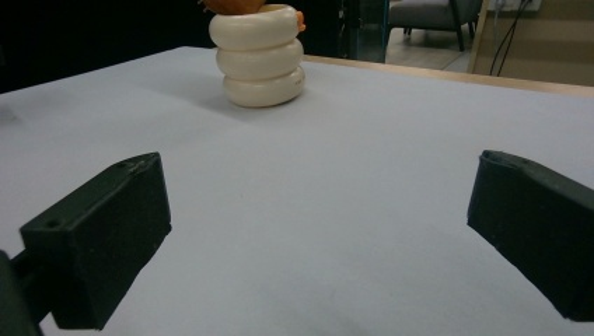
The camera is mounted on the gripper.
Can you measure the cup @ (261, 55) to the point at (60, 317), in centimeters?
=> Approx. 30.6 centimeters.
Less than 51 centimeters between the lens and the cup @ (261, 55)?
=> Yep.
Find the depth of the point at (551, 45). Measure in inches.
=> Approx. 45.1 inches.
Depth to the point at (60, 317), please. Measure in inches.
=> Approx. 2.4 inches.
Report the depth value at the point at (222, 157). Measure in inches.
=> Approx. 10.8 inches.
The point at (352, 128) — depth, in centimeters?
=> Approx. 30.1 centimeters.
